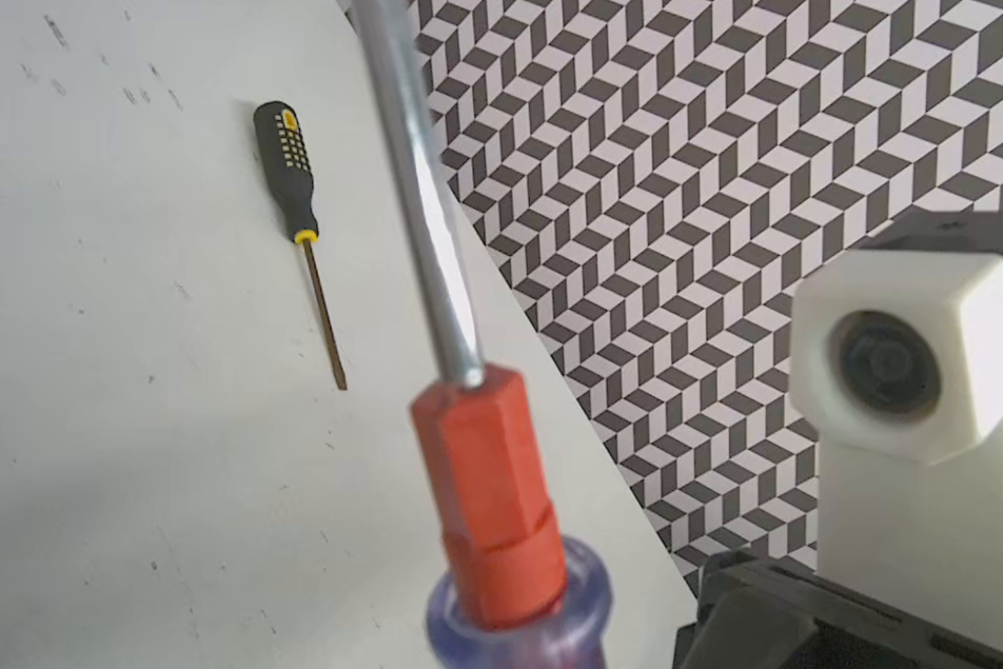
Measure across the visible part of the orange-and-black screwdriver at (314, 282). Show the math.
Actual span ≈ 18.7 cm
Endpoints: (270, 102), (341, 389)
Span in the image = √((341 − 270)² + (389 − 102)²) = 296 px
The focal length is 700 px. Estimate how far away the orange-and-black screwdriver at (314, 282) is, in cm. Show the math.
Distance from the camera = focal length × actual span ÷ span in the image = 700 × 18.7 ÷ 296 = 44.2 cm
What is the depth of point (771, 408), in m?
0.66
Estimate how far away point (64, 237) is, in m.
0.34
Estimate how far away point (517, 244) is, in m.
0.72
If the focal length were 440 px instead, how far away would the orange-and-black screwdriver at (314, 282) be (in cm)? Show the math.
Distance from the camera = focal length × actual span ÷ span in the image = 440 × 18.7 ÷ 296 = 27.8 cm
